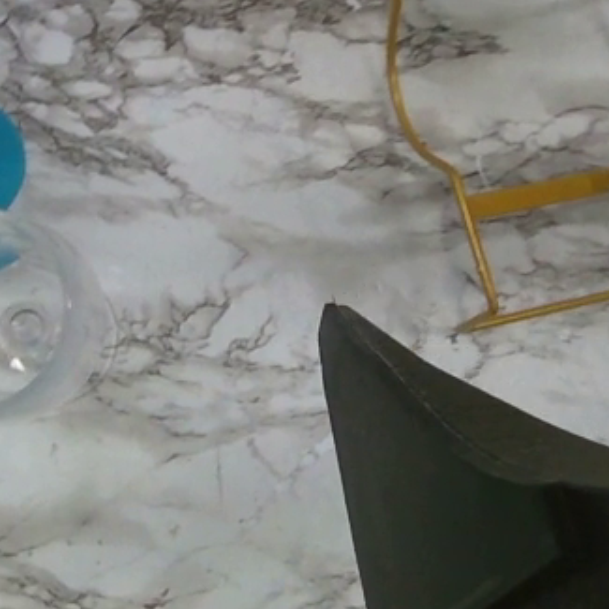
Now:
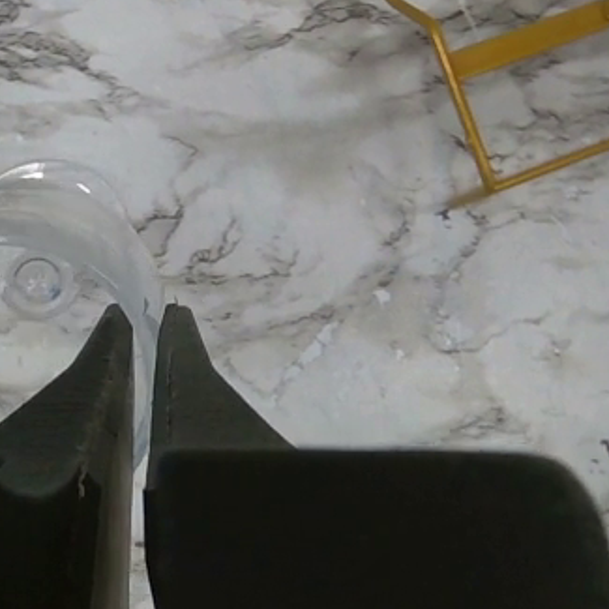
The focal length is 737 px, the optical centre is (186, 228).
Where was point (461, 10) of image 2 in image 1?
[478, 171]
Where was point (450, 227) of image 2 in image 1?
[457, 350]
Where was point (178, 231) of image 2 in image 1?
[223, 319]
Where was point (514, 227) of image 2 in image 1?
[513, 358]
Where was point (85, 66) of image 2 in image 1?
[164, 172]
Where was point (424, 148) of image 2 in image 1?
[439, 279]
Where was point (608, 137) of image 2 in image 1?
[597, 292]
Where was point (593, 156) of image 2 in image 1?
[584, 306]
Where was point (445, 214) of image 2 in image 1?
[453, 338]
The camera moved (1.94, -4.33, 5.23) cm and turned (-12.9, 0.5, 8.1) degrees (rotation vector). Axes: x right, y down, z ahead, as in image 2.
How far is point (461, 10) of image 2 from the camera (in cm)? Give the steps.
Match in image 1: (478, 171)
Lens distortion: small
Without the rotation = (478, 171) rotated by (12.9, -0.5, -8.1) degrees = (462, -44)
Shift in y = -44 - 10 = -54 px
Pixels from centre = -44 - 228 = -272 px
Depth = (focal length * move down - pixels from centre * move ahead) / shift = (737 * (-4.33) - (-272) * 5.23) / (-54) = (-3191.21 - (-1422.56)) / (-54) = -1768.65 / (-54) = 32.8 cm
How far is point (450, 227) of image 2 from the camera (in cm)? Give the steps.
Match in image 1: (457, 350)
Lens distortion: small
Without the rotation = (457, 350) rotated by (12.9, -0.5, -8.1) degrees = (451, 145)
Shift in y = 145 - 227 = -82 px
Pixels from centre = 145 - 228 = -83 px
Depth = (focal length * move down - pixels from centre * move ahead) / shift = (737 * (-4.33) - (-83) * 5.23) / (-82) = (-3191.21 - (-434.09)) / (-82) = -2757.12 / (-82) = 33.6 cm
